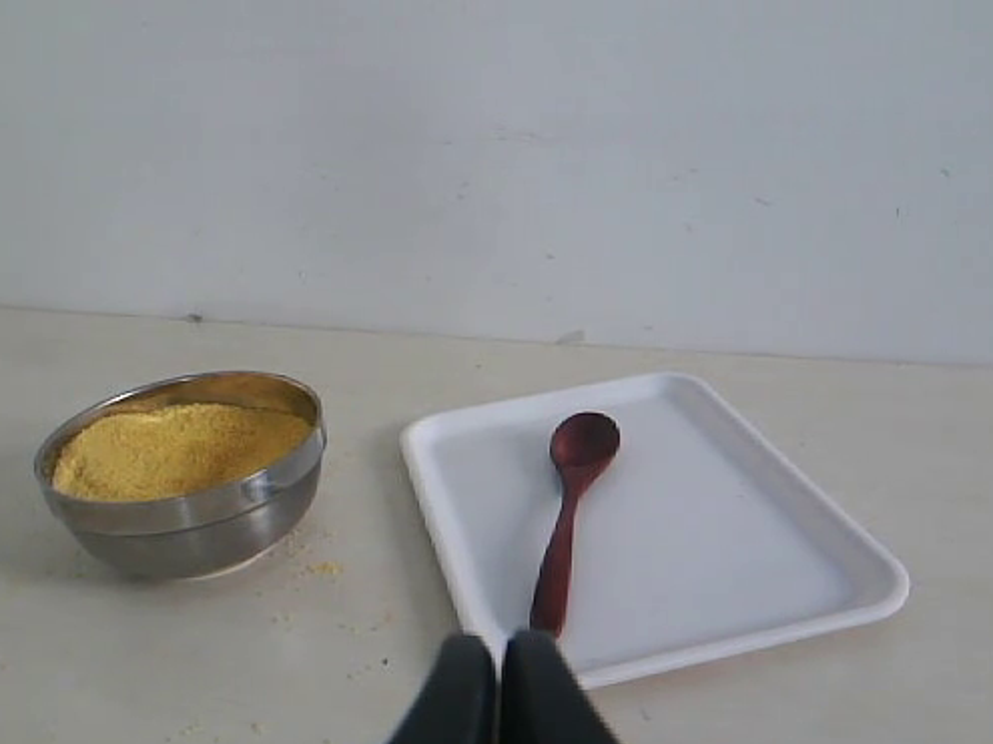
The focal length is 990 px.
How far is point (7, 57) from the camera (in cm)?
73.2
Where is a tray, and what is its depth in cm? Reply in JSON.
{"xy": [715, 552], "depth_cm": 48.2}
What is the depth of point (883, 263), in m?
0.618
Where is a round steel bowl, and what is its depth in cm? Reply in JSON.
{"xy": [193, 536], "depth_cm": 45.6}
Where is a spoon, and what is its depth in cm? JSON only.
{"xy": [584, 440], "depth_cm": 56.2}
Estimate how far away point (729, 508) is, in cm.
51.4
